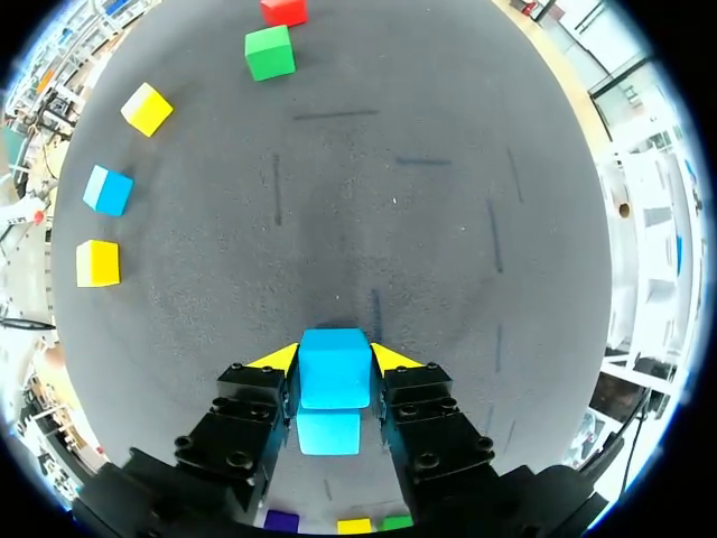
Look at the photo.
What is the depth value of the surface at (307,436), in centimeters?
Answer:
9.0
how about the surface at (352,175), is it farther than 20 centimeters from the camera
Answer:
no
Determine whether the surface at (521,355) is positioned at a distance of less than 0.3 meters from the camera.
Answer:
yes
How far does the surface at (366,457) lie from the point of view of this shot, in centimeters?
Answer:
12.0
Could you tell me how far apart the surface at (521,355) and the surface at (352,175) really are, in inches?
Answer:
6.6
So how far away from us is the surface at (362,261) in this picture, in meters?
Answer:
0.123
